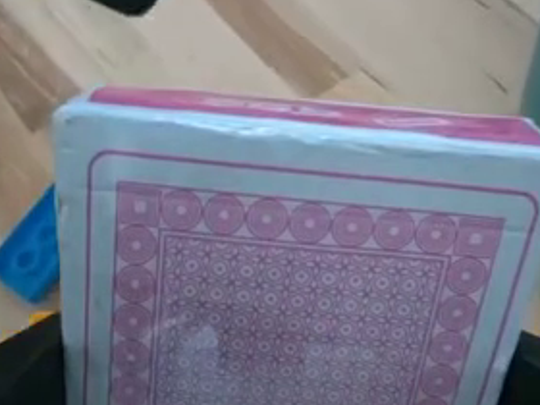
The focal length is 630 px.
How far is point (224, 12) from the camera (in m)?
0.375
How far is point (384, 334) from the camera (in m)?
0.086
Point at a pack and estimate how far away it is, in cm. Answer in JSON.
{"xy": [301, 346], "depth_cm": 8.7}
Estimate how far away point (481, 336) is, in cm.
8.5
